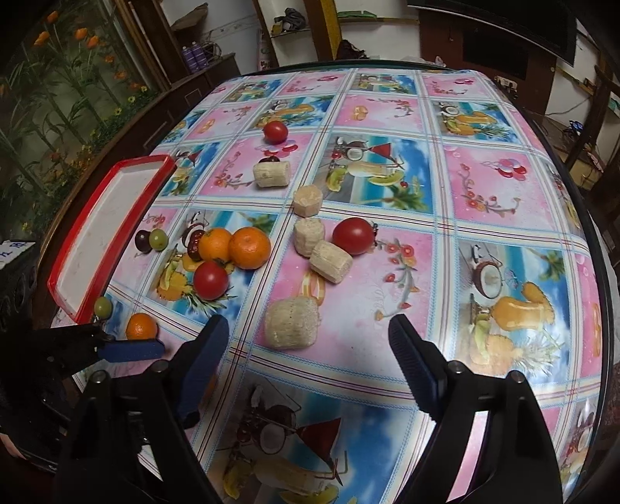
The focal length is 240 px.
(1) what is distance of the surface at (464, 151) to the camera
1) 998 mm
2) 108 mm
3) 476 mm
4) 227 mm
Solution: 4) 227 mm
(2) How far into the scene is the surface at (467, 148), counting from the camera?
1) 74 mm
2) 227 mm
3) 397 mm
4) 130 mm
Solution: 2) 227 mm
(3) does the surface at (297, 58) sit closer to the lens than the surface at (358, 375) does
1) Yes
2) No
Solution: 2) No
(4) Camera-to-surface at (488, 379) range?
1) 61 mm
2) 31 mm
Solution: 1) 61 mm
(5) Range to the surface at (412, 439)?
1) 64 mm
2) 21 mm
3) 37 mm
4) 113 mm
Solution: 4) 113 mm
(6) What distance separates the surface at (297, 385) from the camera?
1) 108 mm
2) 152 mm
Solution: 2) 152 mm
